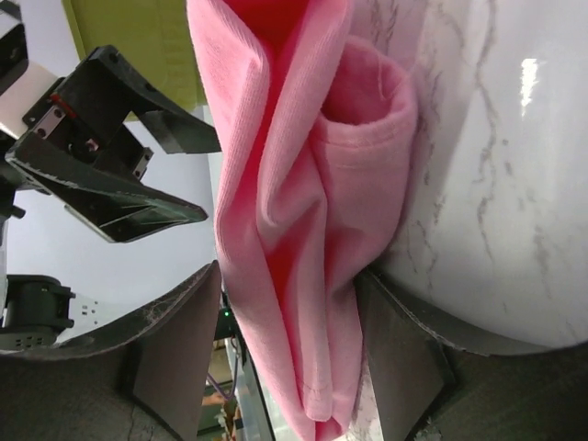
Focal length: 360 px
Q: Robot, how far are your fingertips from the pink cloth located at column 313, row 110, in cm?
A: About 7.5 cm
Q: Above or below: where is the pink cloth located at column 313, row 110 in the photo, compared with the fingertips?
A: Above
